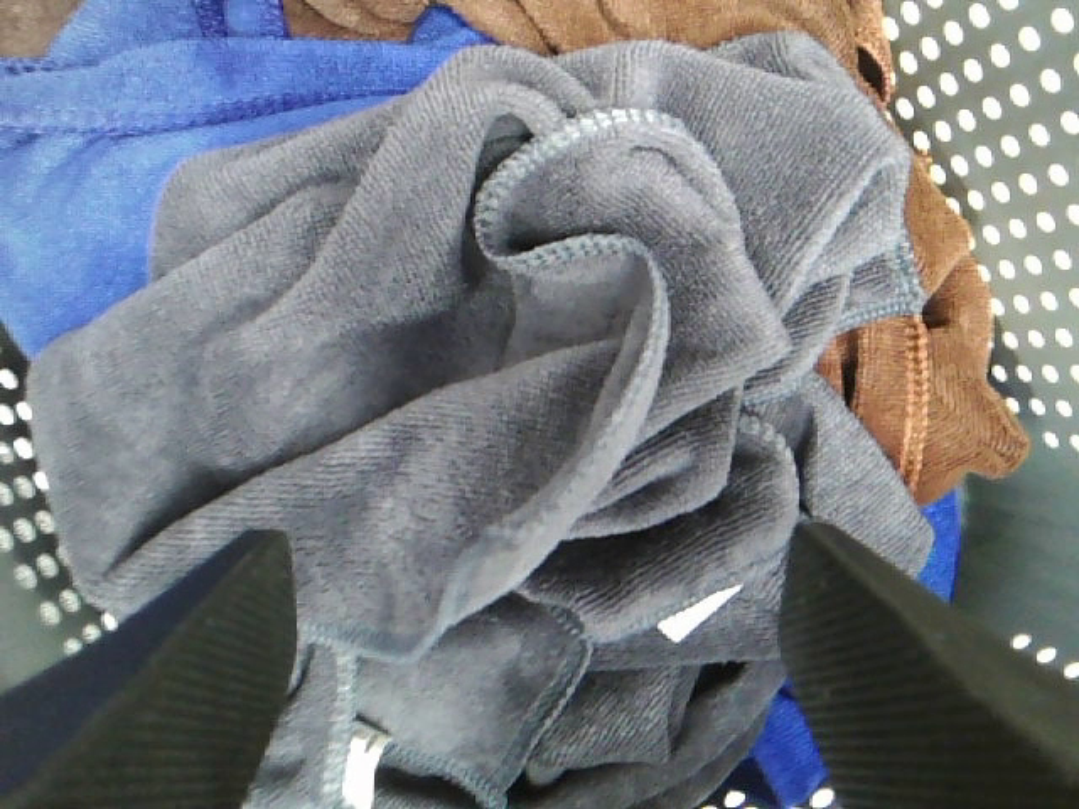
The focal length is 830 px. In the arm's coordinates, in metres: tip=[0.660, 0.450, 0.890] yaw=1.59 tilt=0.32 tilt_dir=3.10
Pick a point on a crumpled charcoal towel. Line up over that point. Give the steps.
Crumpled charcoal towel: at (508, 373)
Spot straight below the gripper: (531, 548)
Offset right in the picture ~ -0.004 m
Offset up in the picture ~ 0.028 m
Picture right, in the arm's axes = (cos(yaw), sin(yaw)) = (cos(1.59), sin(1.59)) = (-0.019, 1.000)
Picture up, in the arm's axes = (-sin(yaw), cos(yaw)) = (-1.000, -0.019)
Move = offset right * picture right + offset up * picture up = -0.004 * (-0.019, 1.000) + 0.028 * (-1.000, -0.019) = (-0.028, -0.005) m
Target = tip + move = (0.660, 0.450) + (-0.028, -0.005) = (0.632, 0.445) m
Length of the move = sqrt((-0.028)**2 + (-0.005)**2) = 0.028 m
Already lined up (within 0.02 m)? 0.028 >= 0.02, so no
